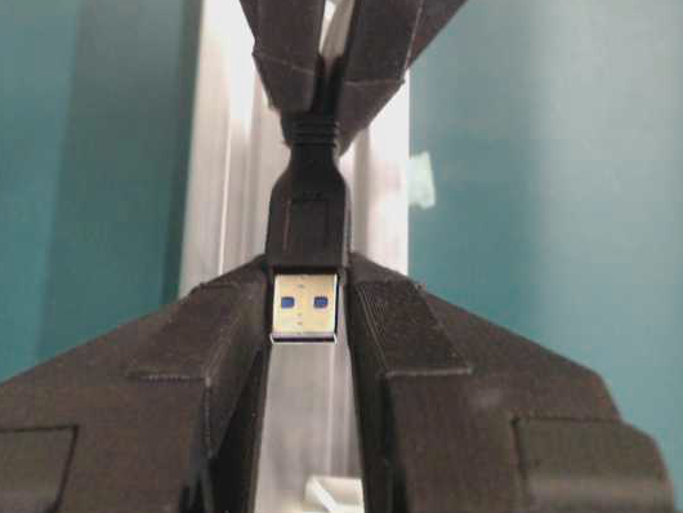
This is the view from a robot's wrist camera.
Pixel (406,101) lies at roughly 23.7 cm from the camera.
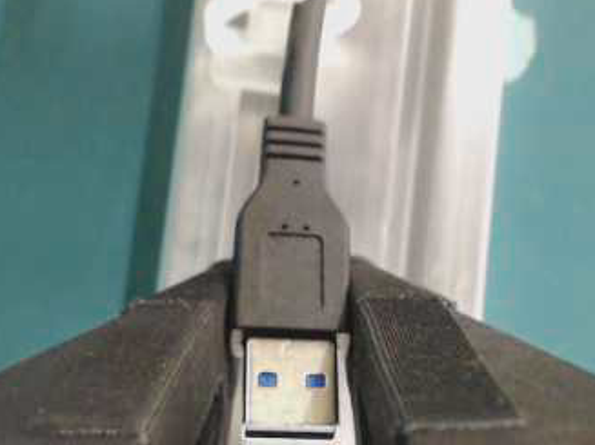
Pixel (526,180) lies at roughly 24.2 cm from the camera.
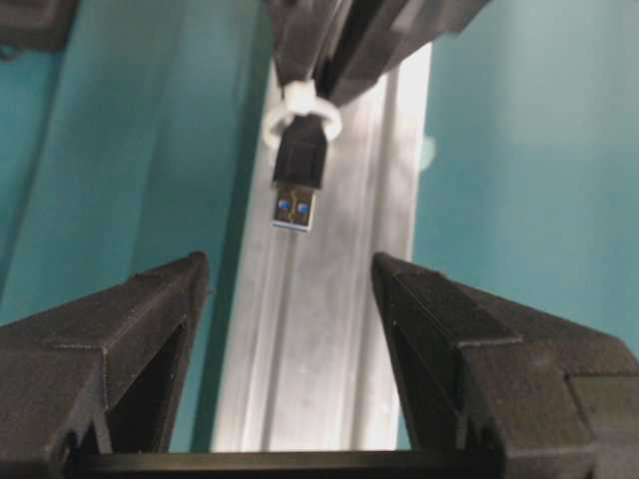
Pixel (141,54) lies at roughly 26.4 cm from the camera.
